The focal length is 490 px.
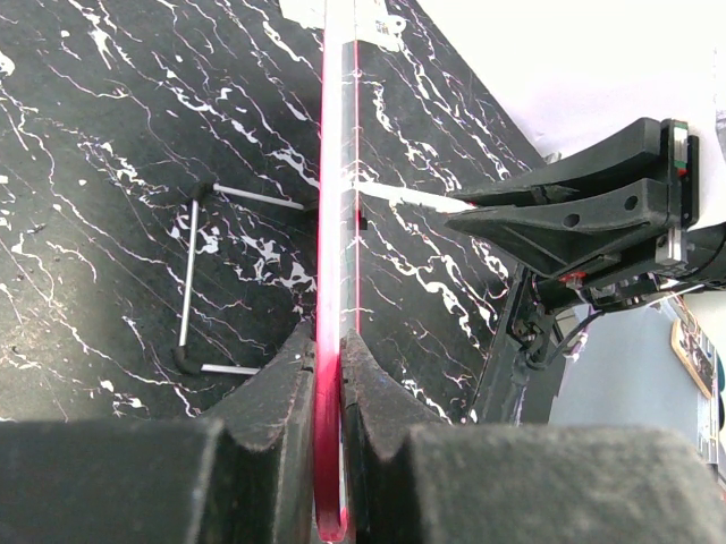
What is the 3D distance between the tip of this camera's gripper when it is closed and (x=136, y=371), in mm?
232

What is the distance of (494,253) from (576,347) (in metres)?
0.190

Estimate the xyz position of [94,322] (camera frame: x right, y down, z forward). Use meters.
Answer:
(-0.179, 0.034, 0.316)

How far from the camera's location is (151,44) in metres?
0.404

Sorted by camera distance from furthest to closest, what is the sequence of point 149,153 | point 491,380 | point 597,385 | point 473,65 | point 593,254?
point 473,65 → point 597,385 → point 491,380 → point 149,153 → point 593,254

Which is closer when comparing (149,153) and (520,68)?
(149,153)

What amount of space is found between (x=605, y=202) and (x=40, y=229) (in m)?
0.343

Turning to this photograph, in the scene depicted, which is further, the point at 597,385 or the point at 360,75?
the point at 597,385

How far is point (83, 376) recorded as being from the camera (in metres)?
0.303

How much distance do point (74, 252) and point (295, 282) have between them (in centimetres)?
17.5

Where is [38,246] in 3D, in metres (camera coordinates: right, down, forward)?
(-0.213, -0.017, 0.307)

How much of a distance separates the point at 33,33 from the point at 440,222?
42.7cm

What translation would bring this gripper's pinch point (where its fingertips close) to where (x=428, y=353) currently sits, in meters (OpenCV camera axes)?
(0.078, 0.064, 0.360)

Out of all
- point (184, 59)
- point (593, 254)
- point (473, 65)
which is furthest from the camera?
point (473, 65)

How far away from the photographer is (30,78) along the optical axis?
333 mm

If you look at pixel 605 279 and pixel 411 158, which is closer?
pixel 605 279

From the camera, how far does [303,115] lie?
19.37 inches

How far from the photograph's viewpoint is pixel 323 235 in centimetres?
13.0

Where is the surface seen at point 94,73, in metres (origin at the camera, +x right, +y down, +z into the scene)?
(-0.207, -0.154, 0.365)

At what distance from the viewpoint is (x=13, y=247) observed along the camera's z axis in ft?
0.977

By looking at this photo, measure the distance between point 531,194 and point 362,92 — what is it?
0.324 metres

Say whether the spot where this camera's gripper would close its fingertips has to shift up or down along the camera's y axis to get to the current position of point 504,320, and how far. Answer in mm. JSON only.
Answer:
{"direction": "down", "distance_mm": 39}

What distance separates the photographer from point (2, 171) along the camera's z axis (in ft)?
1.005

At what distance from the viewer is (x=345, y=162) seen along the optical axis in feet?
0.473

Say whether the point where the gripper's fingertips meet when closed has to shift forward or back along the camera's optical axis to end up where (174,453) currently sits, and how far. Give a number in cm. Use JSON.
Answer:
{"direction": "back", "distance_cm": 11.8}

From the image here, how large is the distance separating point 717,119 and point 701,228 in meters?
0.081

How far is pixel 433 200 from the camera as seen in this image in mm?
320
